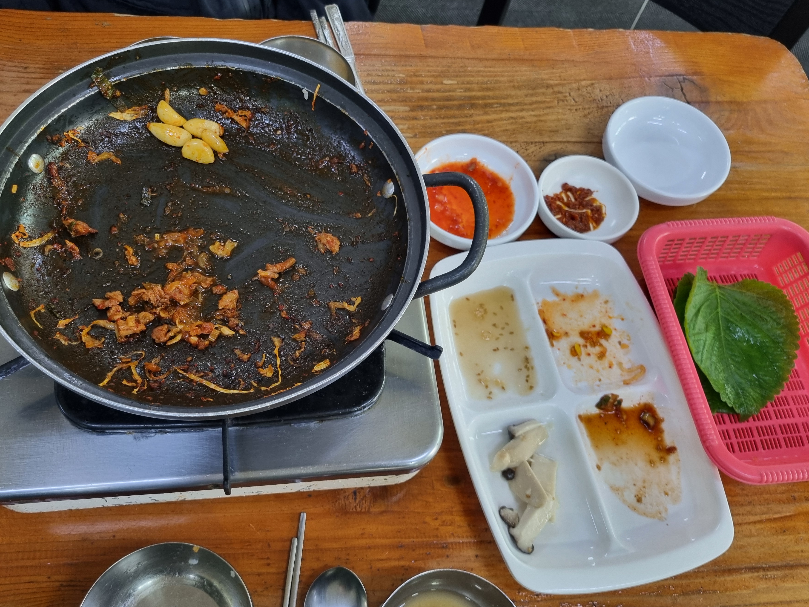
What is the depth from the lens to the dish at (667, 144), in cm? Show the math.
Edge pixels: (602, 149), (729, 149)
Actual size parallel to the image plane ≈ 12.0 cm
Size in the image = 729 − 602 = 127 px
Focal length ≈ 700 px
Distance = focal length × actual size / size in the image = 700 × 12.0 / 127 = 66.1 cm
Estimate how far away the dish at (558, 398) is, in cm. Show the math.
Edge pixels: (513, 244), (635, 586)
Actual size parallel to the image plane ≈ 28.0 cm
Size in the image = √((635 − 513)² + (586 − 244)²) = 363 px
Distance = focal length × actual size / size in the image = 700 × 28.0 / 363 = 54.0 cm
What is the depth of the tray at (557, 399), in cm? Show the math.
Edge pixels: (512, 243), (635, 586)
Actual size parallel to the image plane ≈ 28.1 cm
Size in the image = √((635 − 512)² + (586 − 243)²) = 364 px
Distance = focal length × actual size / size in the image = 700 × 28.1 / 364 = 54.0 cm
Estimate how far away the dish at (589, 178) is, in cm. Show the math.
Edge pixels: (539, 199), (638, 198)
Actual size parallel to the image plane ≈ 8.8 cm
Size in the image = √((638 − 539)² + (199 − 198)²) = 99 px
Distance = focal length × actual size / size in the image = 700 × 8.8 / 99 = 62.2 cm
